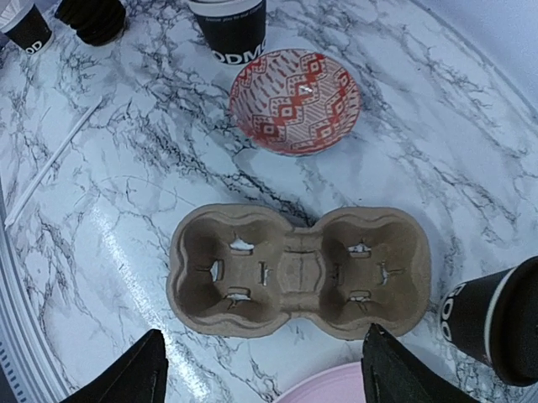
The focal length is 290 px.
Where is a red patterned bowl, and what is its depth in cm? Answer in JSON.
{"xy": [294, 101], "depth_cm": 29.3}
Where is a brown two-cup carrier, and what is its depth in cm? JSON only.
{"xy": [299, 272], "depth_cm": 21.2}
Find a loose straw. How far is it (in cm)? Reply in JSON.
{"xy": [50, 164], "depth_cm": 31.6}
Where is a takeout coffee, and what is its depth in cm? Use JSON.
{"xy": [474, 324], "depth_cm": 15.7}
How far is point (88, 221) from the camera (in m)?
0.288
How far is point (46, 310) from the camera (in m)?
0.260
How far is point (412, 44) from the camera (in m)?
0.324
